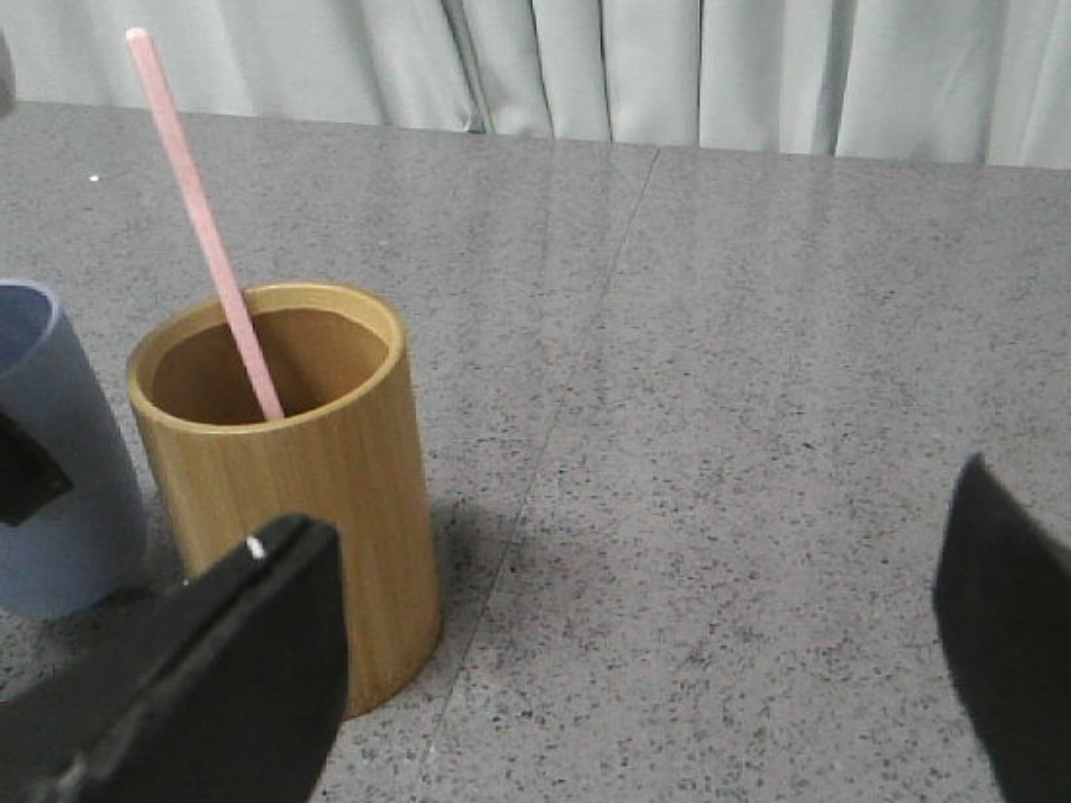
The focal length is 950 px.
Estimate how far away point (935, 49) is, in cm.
70.6
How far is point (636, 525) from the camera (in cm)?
41.0
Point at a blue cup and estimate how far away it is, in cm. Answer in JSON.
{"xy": [70, 506], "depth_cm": 32.1}
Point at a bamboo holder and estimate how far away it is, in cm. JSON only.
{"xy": [343, 461], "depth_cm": 28.0}
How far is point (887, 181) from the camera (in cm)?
71.3
